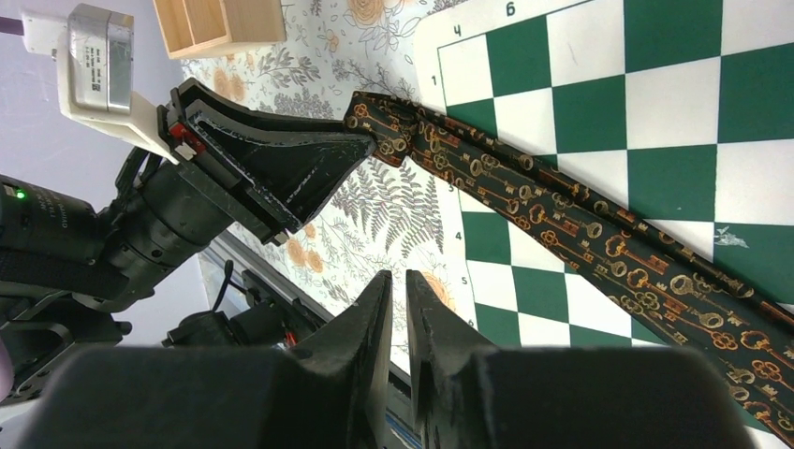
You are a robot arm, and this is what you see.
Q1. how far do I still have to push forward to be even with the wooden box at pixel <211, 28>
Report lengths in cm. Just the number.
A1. 31.8

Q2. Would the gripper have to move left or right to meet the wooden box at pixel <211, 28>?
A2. left

